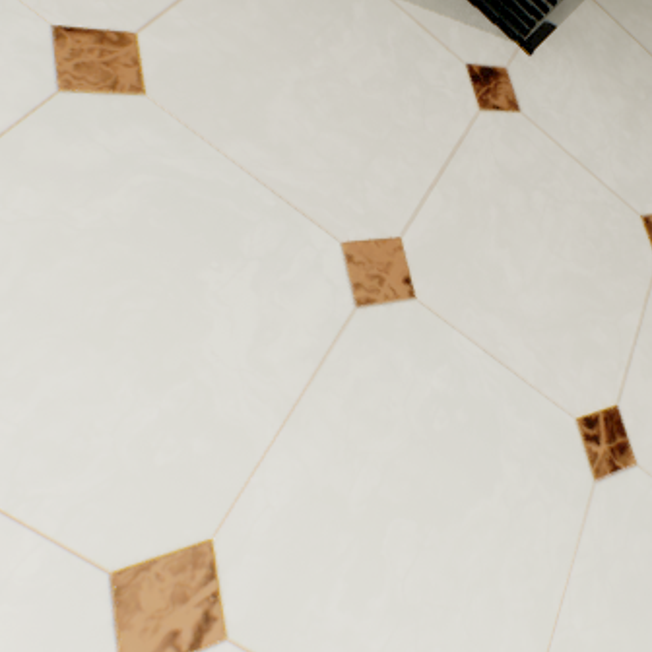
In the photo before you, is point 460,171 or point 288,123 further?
point 460,171

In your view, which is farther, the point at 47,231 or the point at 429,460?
the point at 429,460

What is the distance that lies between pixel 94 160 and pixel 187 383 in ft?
1.58

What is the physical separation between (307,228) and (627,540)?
1.10 meters

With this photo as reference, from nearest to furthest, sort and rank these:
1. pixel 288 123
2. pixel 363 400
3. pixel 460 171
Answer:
pixel 363 400, pixel 288 123, pixel 460 171

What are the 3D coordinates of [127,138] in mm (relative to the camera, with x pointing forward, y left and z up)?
(1340, 402, 396)

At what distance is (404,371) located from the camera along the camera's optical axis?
1429mm

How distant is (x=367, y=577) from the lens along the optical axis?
4.27 ft

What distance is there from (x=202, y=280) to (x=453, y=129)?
815 mm

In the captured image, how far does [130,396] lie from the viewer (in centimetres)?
124

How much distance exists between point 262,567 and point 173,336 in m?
0.45

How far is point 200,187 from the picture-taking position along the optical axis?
137 cm

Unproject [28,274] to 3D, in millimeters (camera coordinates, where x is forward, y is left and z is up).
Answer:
(1226, 516, 104)

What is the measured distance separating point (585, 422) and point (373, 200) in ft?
2.59

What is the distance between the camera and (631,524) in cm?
154

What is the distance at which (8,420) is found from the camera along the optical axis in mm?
1171

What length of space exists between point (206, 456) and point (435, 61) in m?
1.21

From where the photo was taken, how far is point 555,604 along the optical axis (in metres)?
1.42

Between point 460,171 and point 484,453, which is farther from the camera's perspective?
point 460,171

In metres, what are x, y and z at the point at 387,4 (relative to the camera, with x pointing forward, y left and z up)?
(1.68, -0.17, 0.93)

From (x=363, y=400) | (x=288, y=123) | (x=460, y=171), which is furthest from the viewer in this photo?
(x=460, y=171)

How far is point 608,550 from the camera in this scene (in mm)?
1502

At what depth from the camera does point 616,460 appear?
62.0 inches
